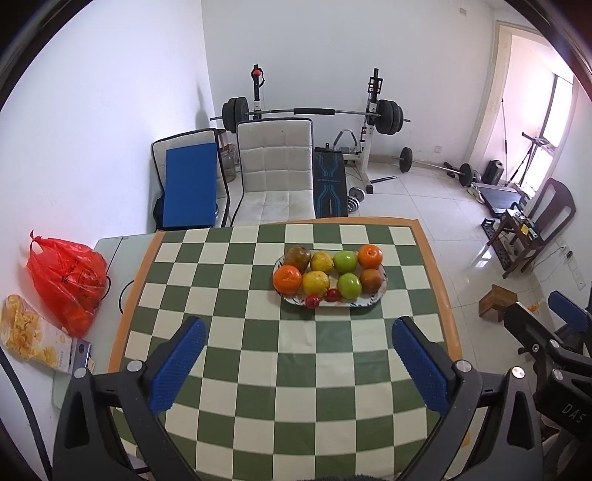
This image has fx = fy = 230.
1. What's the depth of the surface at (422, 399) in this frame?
36.2 centimeters
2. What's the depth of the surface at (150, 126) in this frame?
96.1 centimeters
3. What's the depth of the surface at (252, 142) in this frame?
110.2 centimeters
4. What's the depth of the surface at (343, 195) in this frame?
172.3 centimeters
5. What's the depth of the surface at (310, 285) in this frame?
48.9 centimeters
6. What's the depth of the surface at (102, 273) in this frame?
52.3 centimeters
